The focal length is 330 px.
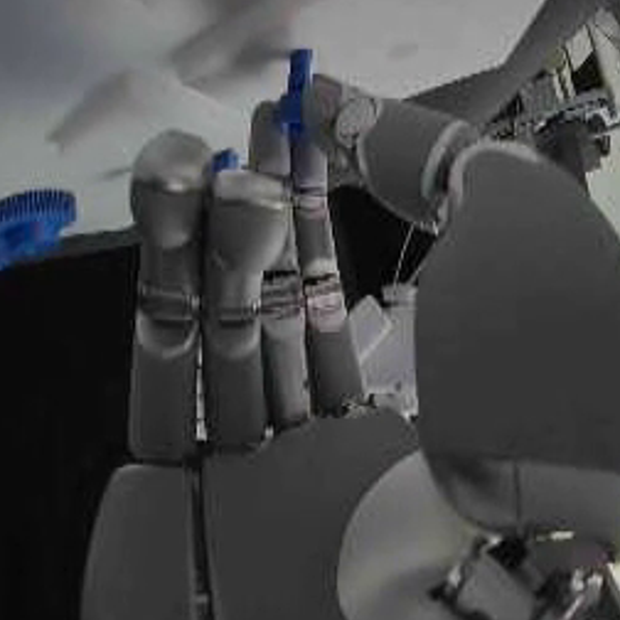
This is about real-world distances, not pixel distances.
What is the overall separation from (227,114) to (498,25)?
0.149 m

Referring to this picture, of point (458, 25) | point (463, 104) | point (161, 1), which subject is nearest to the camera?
point (161, 1)

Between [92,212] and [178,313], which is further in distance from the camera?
[92,212]

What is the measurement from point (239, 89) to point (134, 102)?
46mm

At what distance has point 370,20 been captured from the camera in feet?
0.331

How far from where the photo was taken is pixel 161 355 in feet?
0.267

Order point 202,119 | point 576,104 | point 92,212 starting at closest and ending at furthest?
point 202,119
point 92,212
point 576,104

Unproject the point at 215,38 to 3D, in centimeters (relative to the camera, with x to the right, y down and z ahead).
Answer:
(-3.4, -6.9, 9.1)

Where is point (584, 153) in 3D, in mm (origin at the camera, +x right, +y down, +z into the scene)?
(1090, -455, 948)

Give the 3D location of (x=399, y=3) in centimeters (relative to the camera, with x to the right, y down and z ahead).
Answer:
(3.0, -8.8, 9.4)

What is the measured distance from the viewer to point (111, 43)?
7.7cm

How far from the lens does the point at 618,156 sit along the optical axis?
5.885 feet

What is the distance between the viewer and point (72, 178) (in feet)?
0.525

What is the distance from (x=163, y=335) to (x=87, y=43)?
0.071 meters

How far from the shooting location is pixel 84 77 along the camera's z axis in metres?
0.087

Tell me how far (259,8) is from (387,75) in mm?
101

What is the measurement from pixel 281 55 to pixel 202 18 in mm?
38

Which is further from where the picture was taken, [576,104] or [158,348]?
[576,104]

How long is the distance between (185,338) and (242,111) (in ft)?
0.357

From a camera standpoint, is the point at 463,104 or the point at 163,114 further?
the point at 463,104

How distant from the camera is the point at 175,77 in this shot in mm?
107

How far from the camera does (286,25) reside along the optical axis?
0.092 meters

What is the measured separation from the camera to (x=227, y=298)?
8.3 cm
